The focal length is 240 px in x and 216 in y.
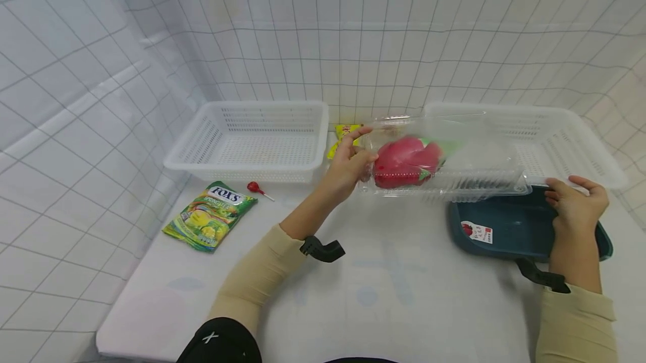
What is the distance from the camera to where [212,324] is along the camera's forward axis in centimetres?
28.6

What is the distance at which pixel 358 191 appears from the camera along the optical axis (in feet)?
1.859

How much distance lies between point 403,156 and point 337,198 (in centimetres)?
12.0

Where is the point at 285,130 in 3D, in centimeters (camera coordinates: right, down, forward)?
(-14.0, -16.9, 70.9)

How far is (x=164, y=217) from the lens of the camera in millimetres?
535

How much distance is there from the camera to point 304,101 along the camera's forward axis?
637 millimetres

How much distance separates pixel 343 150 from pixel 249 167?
1.102 ft

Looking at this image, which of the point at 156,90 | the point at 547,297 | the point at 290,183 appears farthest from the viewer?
the point at 290,183

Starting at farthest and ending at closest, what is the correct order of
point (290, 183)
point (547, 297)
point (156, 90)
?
point (290, 183) > point (156, 90) > point (547, 297)

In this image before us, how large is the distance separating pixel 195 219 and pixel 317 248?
0.304m

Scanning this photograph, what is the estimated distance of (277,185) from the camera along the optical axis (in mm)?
592

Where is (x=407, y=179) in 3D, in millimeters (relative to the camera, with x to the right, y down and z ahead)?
(110, -5, 360)

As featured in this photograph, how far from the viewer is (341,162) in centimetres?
36.6

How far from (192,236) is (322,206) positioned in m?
0.314

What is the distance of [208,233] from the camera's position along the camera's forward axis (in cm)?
48.7

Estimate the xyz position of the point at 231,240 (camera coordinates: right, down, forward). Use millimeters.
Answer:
(-210, 135, 498)

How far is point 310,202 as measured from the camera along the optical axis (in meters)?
0.353

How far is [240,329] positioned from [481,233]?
18.35 inches

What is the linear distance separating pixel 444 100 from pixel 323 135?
1.082 ft

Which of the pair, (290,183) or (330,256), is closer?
(330,256)

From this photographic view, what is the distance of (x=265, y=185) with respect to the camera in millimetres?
590

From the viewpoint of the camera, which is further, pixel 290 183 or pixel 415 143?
pixel 290 183

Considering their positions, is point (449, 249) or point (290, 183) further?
point (290, 183)
